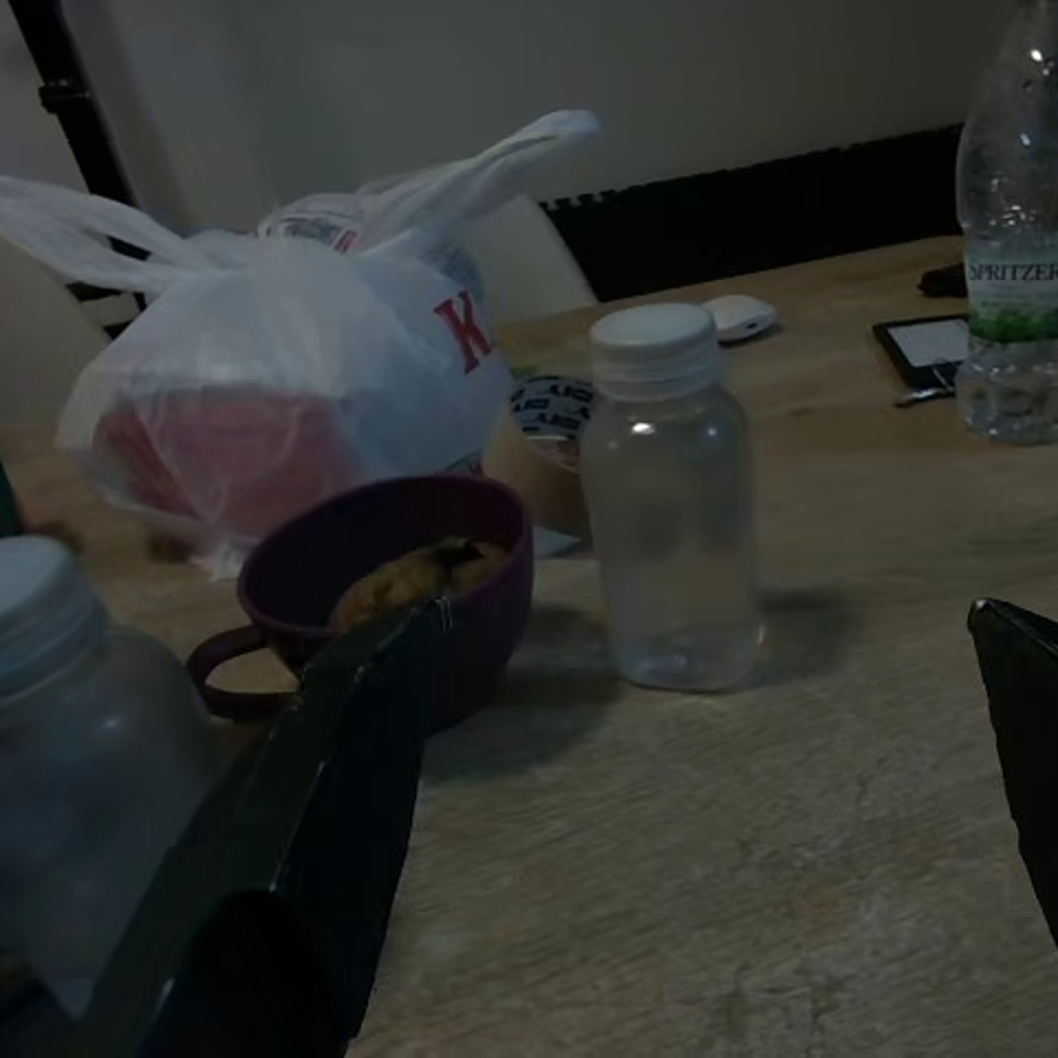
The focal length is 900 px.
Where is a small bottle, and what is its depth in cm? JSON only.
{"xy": [664, 457], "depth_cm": 27.4}
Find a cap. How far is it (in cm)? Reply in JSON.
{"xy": [653, 351], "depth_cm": 26.1}
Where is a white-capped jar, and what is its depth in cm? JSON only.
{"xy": [87, 750], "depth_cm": 18.2}
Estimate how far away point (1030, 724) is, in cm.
9.4
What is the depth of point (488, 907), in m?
0.25
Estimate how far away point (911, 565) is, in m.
0.37
